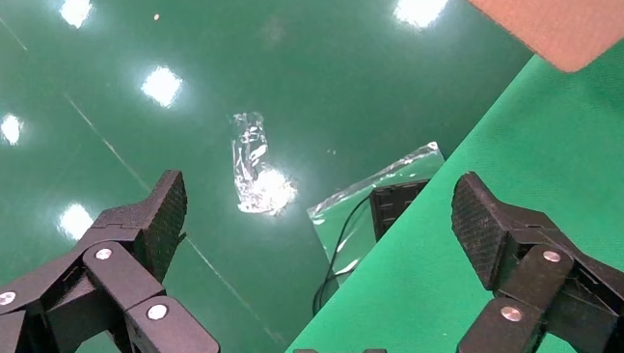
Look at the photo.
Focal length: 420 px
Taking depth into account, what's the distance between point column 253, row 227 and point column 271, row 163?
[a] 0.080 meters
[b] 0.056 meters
[b] 0.056 meters

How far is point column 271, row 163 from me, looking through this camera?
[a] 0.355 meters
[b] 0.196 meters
[a] 0.355 meters

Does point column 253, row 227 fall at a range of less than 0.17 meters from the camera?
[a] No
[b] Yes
[a] No

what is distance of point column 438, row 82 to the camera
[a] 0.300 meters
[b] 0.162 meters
[a] 0.300 meters

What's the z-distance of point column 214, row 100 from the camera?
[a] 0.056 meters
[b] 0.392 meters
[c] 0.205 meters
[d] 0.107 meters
[b] 0.392 meters

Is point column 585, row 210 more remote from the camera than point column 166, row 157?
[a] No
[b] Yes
[a] No

